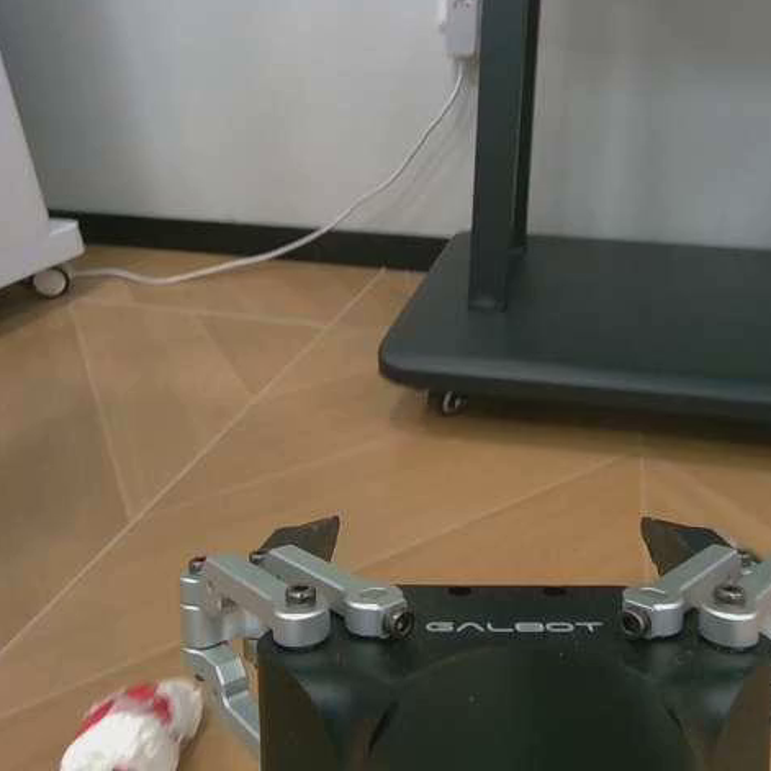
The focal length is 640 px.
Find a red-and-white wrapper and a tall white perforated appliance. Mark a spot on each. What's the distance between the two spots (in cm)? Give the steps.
Red-and-white wrapper: at (135, 730), depth ≈ 30.2 cm
Tall white perforated appliance: at (4, 239), depth ≈ 79.3 cm
Difference across the image ≈ 53.8 cm
Depth difference = 79.3 − 30.2 = 49.1 cm
Distance = √(difference across the image² + depth difference²) = √(53.8² + 49.1²) = 72.8 cm
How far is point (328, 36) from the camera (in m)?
0.905
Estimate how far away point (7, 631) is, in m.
0.415
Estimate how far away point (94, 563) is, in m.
0.469
